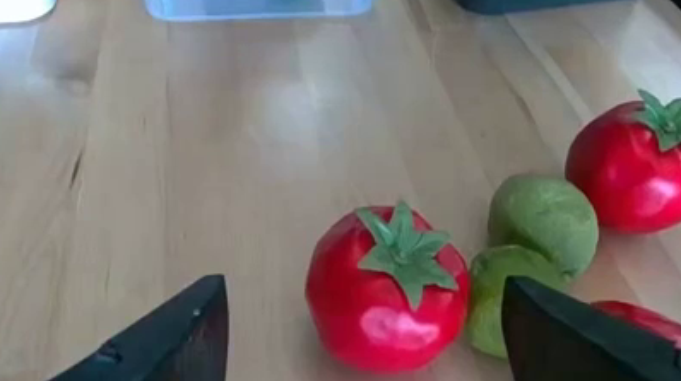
(1) Wiping the photo from its left edge toward its right edge, which gets reached sooner, the green fruit at 543,219 or the tomato at 387,281?
A: the green fruit
B: the tomato
Solution: B
(2) If we want the tomato at 387,281 and the green fruit at 543,219 less likely to touch, which way should the green fruit at 543,219 be nudged sideways in the picture, right or left?
A: right
B: left
Solution: A
(3) In image coordinates where y increases downward, which object has the bigger y value: the tomato at 387,281 or the green fruit at 543,219?
A: the tomato
B: the green fruit
Solution: A
